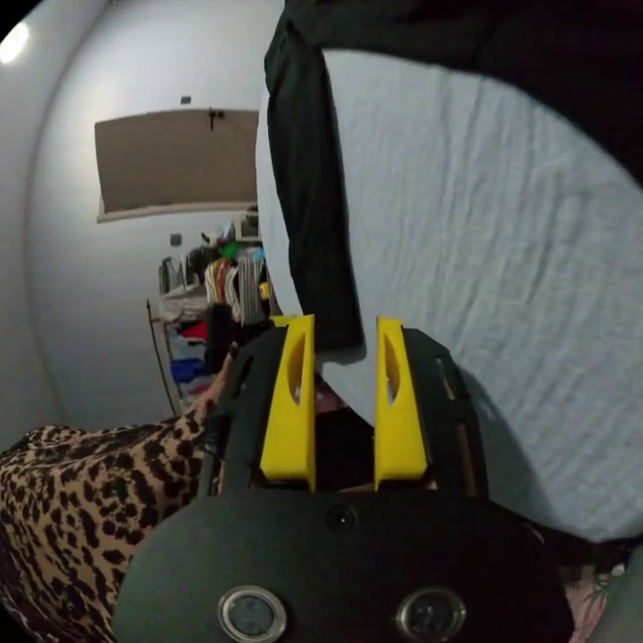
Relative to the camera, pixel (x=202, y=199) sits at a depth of 228.6 cm.
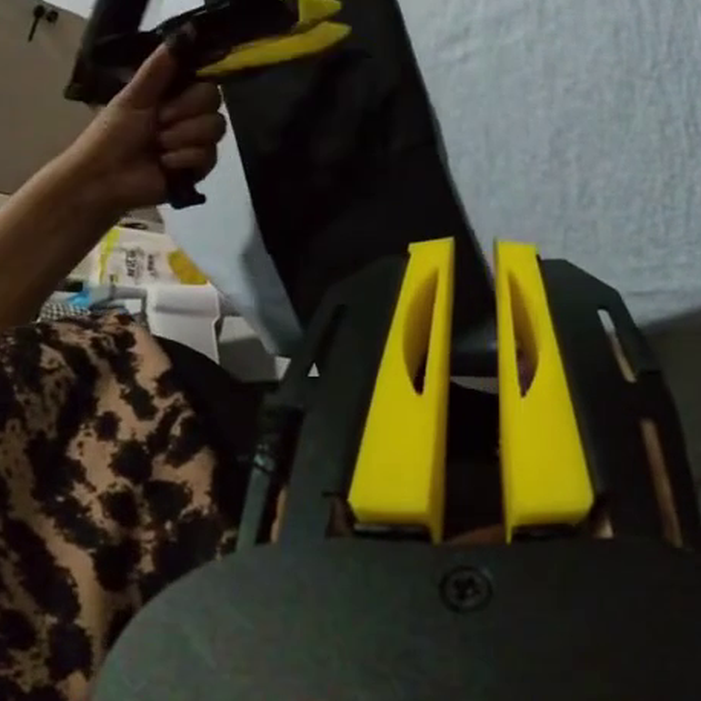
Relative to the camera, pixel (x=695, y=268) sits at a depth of 17.8 cm.
